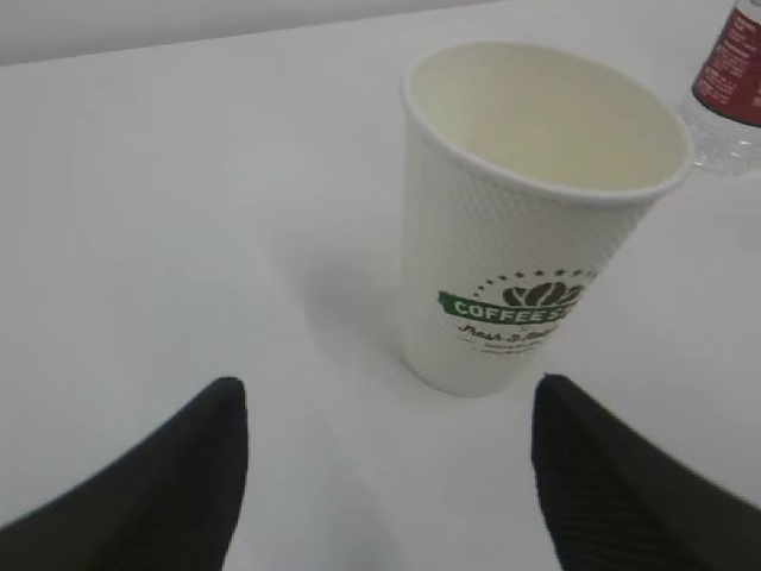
With the camera turning leftward, would whatever is at the centre of the current view leave the shot later or earlier than the paper cup?
Later.
Suppose the bottle seen at (x=722, y=101) and the paper cup were shifted, keeping their distances from the camera, so it looked straight through both. Which would be at the back, the bottle seen at (x=722, y=101) or the paper cup?
The bottle.
From the camera's view, a person staring at the paper cup hears 'look at the bottle seen at (x=722, y=101)'. Which way do they turn, left or right?
Right.
Is the sign of range_to(the bottle seen at (x=722, y=101)) minus range_to(the paper cup) negative or positive?
Positive.
